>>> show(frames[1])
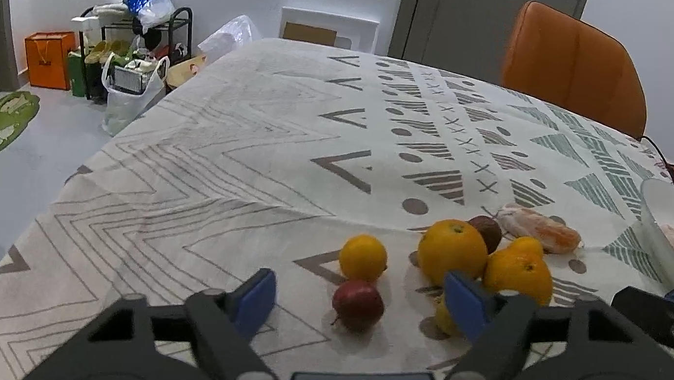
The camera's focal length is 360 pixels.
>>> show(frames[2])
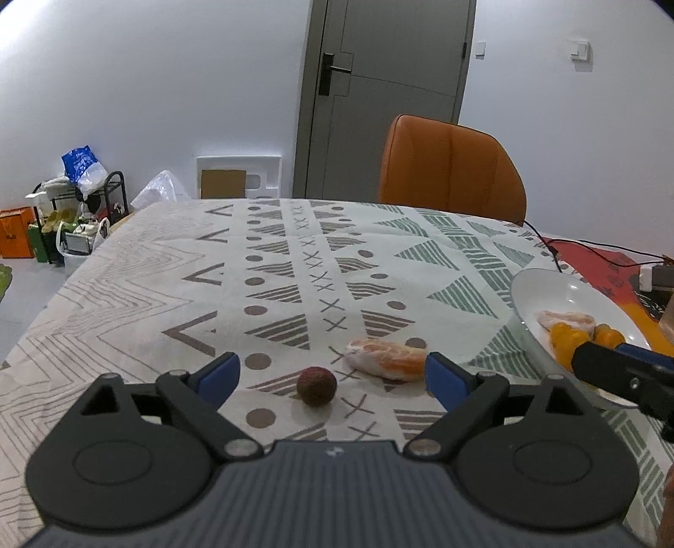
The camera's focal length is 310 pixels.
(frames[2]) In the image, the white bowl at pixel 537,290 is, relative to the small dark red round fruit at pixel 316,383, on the right.
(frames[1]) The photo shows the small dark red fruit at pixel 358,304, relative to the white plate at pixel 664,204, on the left.
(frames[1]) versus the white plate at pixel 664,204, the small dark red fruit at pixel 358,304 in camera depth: closer
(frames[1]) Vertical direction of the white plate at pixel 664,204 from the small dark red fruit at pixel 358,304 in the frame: up
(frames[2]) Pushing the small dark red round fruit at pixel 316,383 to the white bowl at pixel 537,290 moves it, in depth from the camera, farther
